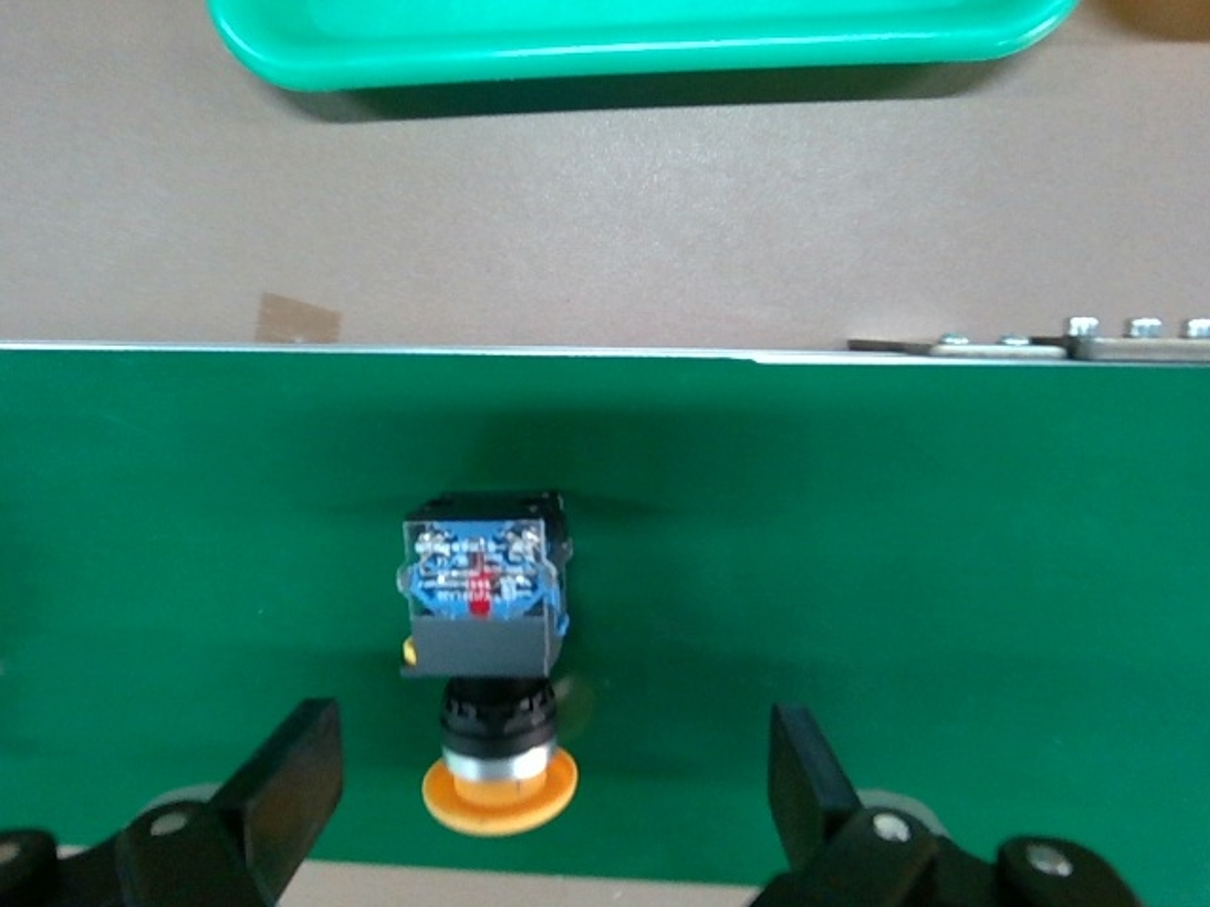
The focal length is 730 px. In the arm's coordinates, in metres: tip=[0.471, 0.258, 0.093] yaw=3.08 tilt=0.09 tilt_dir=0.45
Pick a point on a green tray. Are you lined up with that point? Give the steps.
Green tray: at (309, 46)
Spot straight below the gripper: (564, 712)
Gap right in the picture ~ -0.085 m
Gap up in the picture ~ 0.175 m
Picture right, in the arm's axes = (cos(yaw), sin(yaw)) = (cos(3.08), sin(3.08)) = (-0.998, 0.062)
Picture up, in the arm's axes = (-sin(yaw), cos(yaw)) = (-0.062, -0.998)
Move = gap right * picture right + gap up * picture up = -0.085 * (-0.998, 0.062) + 0.175 * (-0.062, -0.998) = (0.074, -0.180) m
New position = tip + move = (0.471, 0.258) + (0.074, -0.180) = (0.545, 0.078) m
Distance to move = sqrt(0.074**2 + (-0.180)**2) = 0.195 m
Lined up (within 0.02 m)? 0.195 >= 0.02, so no
